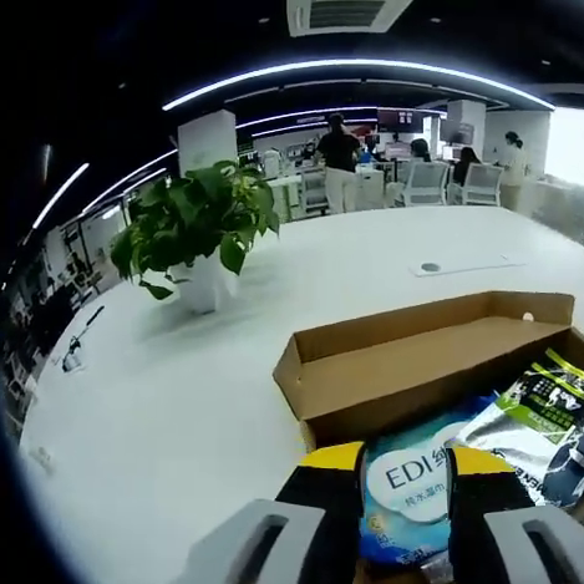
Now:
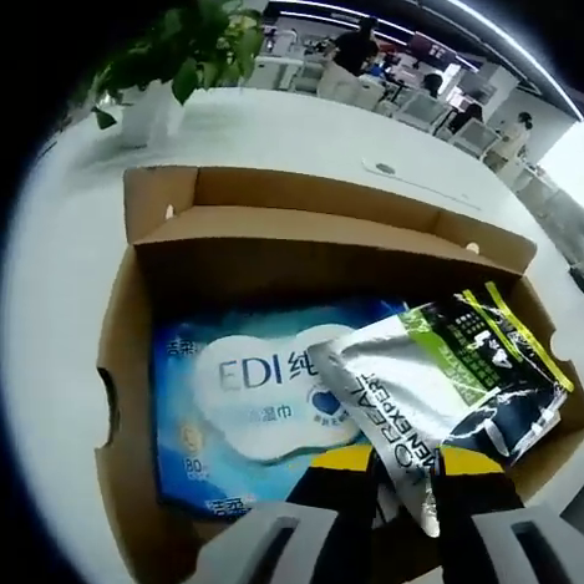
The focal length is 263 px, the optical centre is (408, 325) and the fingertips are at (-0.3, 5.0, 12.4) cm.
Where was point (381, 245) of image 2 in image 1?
[466, 367]
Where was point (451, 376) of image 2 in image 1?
[540, 430]
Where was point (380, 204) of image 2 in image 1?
[444, 311]
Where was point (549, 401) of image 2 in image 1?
out of view
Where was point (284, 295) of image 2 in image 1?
[412, 415]
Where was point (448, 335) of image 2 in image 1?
[531, 403]
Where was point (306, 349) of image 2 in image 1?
[442, 445]
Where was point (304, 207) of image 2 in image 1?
[390, 338]
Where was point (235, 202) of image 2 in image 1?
[336, 352]
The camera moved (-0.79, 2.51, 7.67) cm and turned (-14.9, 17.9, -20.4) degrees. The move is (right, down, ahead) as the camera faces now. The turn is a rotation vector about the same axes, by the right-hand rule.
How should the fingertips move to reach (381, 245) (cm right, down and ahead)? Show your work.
Same point in image 1: (466, 367)
Lens distortion: too large to triangulate
Depth by eye: about 14.5 cm
Right of the camera = (x - centre x) * depth / focal length = (381 - 408) * 14.5 / 263 = -1.5 cm
Down from the camera = (y - centre y) * depth / focal length = (245 - 325) * 14.5 / 263 = -4.4 cm
From the fingertips = (right, down, depth) - fingertips = (-1.5, -4.4, 14.5) - (-0.3, 5.0, 12.4) = (-1.2, -9.4, 2.1) cm
Between the fingers? no
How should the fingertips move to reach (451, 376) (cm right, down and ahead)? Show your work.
Same point in image 1: (540, 430)
Lens distortion: too large to triangulate
Depth by eye: about 15.1 cm
Right of the camera = (x - centre x) * depth / focal length = (451 - 408) * 15.1 / 263 = 2.5 cm
Down from the camera = (y - centre y) * depth / focal length = (376 - 325) * 15.1 / 263 = 2.9 cm
From the fingertips = (right, down, depth) - fingertips = (2.5, 2.9, 15.1) - (-0.3, 5.0, 12.4) = (2.8, -2.1, 2.7) cm
Between the fingers? no
